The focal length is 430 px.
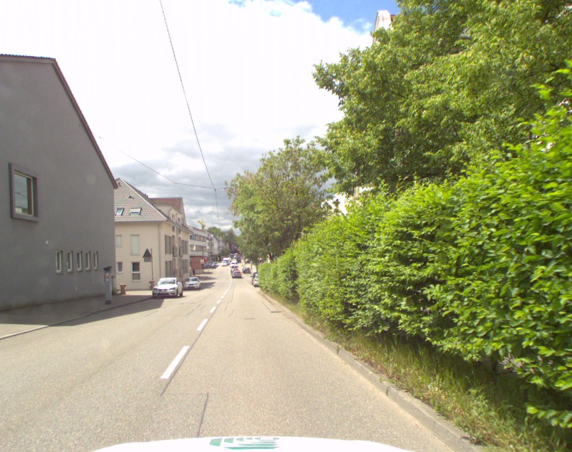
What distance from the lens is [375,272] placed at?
21.6 ft

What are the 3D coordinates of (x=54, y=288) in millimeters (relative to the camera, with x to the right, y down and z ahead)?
(-12647, 3317, 22034)

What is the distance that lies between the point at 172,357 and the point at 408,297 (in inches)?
177

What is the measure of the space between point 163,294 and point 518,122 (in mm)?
28410

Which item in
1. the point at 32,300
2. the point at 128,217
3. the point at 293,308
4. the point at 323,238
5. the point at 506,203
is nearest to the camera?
the point at 506,203

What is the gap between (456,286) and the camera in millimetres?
4148

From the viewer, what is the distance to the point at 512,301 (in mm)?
3348

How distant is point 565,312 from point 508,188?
0.96 m

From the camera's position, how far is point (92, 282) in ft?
92.4

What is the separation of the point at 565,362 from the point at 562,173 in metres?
1.20

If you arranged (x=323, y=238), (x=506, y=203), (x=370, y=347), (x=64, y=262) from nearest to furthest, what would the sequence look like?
(x=506, y=203) < (x=370, y=347) < (x=323, y=238) < (x=64, y=262)

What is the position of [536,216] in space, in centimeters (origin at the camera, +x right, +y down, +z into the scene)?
(159, -4, 301)

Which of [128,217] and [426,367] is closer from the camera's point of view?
[426,367]

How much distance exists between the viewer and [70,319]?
14992mm

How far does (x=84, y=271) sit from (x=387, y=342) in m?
24.8

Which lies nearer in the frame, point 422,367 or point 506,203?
point 506,203

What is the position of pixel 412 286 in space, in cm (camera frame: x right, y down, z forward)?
(152, 76, 550)

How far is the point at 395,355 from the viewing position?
580 centimetres

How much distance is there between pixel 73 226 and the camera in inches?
1001

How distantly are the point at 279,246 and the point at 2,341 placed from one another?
823 inches

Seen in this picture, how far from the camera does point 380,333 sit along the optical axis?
687cm

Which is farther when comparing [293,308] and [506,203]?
[293,308]

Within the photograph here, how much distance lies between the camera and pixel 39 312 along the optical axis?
16830 mm
